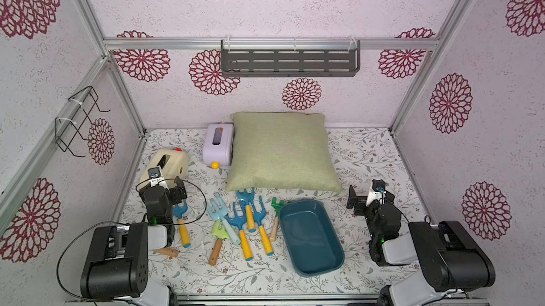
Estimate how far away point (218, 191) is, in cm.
103.0
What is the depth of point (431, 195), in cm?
103.9
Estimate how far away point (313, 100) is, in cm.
118.6
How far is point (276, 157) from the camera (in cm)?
96.8
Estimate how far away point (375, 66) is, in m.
1.05
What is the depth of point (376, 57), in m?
1.03
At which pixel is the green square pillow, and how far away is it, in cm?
(278, 150), 98.2 cm
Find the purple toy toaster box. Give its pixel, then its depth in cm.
(218, 151), 104.8 cm
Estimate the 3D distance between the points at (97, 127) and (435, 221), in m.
1.28
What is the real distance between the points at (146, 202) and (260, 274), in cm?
41.6
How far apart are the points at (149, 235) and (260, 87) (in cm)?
75.6
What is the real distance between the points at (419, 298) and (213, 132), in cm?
84.1
